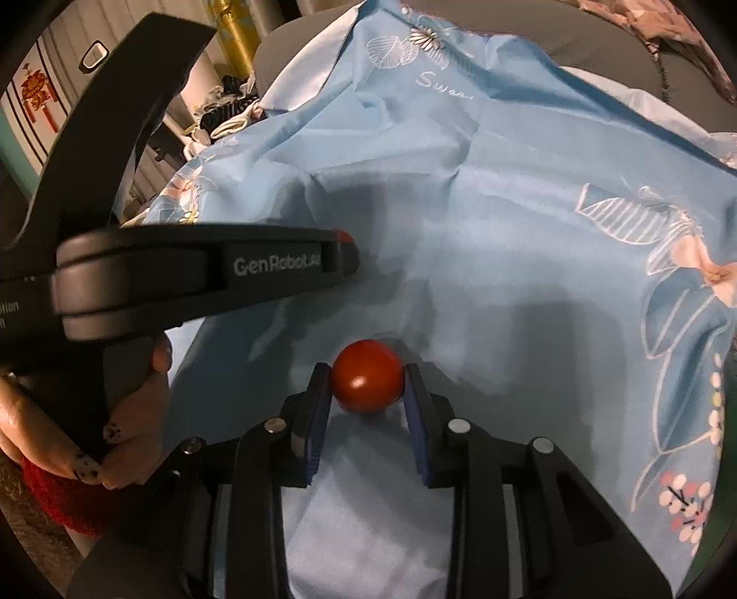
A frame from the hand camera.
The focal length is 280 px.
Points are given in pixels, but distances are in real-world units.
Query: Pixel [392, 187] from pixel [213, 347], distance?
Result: It's about 5.8 inches.
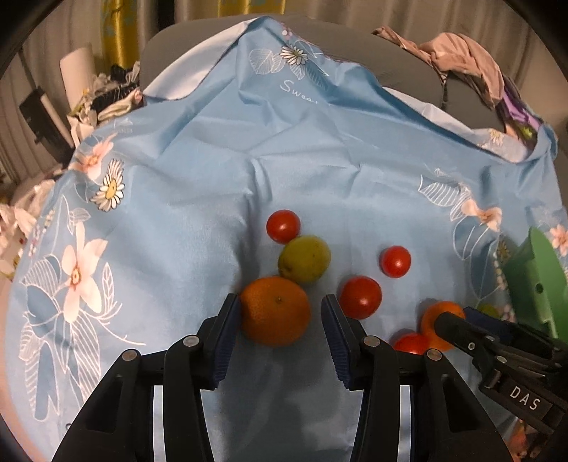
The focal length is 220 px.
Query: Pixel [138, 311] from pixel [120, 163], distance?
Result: It's about 6.8 inches.
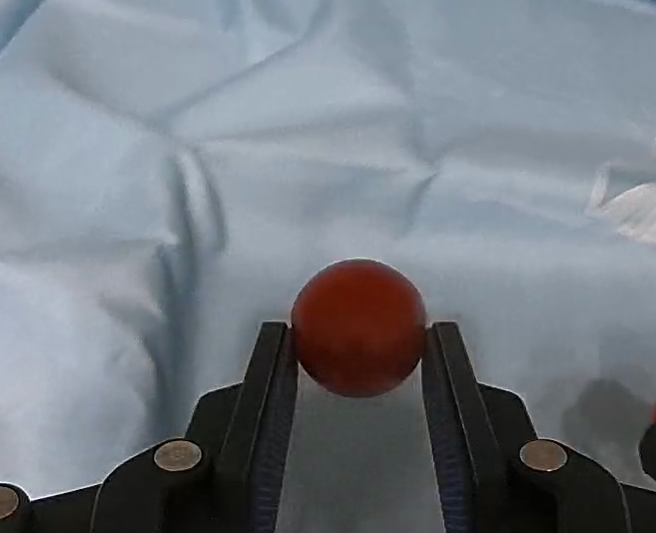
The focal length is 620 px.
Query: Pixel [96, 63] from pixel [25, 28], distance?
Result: It's about 2.2 inches.
